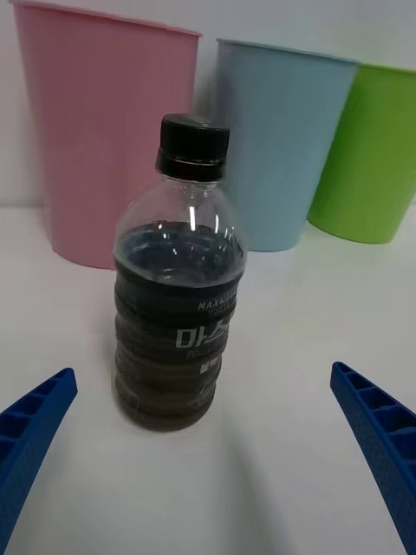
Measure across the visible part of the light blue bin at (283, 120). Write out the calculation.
Physical span ≈ 21.7 cm
Edges: (257, 249), (288, 50)
Apparent span = sqrt((288 - 257)^2 + (249 - 50)^2) = 201 px
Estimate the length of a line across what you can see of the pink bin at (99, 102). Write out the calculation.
Physical span ≈ 22.1 cm
Edges: (74, 261), (106, 16)
Apparent span = sqrt((106 - 74)^2 + (261 - 16)^2) = 247 px
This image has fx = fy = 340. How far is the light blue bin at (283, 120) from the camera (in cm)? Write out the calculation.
Depth = focal length * physical span / apparent span = 340 * 21.7 / 201 = 36.7 cm
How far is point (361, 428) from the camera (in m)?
0.126
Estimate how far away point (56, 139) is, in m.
0.297
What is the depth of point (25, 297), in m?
0.313
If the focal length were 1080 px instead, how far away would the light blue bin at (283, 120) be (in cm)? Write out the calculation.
Depth = focal length * physical span / apparent span = 1080 * 21.7 / 201 = 116.6 cm
